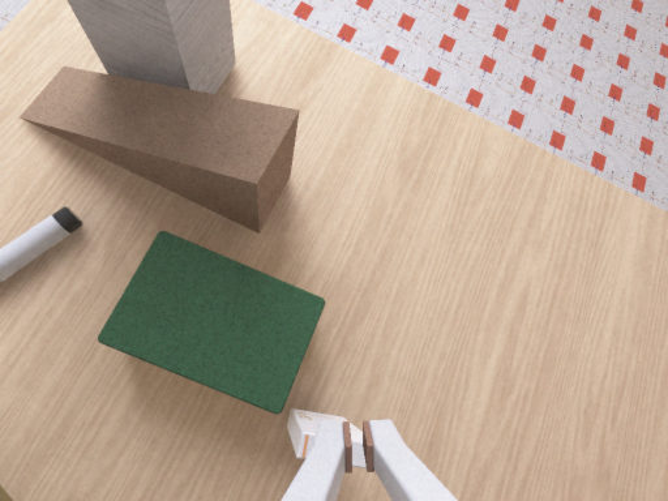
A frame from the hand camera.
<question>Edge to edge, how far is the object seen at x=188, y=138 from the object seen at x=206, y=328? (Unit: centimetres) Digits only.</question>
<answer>3.1</answer>
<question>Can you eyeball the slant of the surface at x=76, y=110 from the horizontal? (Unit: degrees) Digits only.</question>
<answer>25</answer>
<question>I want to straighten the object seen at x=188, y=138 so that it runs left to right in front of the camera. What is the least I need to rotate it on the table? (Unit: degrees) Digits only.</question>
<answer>24</answer>
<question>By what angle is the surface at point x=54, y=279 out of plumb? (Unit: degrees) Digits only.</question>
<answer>90</answer>
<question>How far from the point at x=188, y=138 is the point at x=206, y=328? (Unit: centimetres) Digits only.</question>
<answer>10.5</answer>
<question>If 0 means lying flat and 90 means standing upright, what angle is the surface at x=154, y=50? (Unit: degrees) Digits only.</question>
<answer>90</answer>
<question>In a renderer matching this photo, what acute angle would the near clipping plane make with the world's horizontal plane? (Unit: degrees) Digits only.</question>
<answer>18</answer>
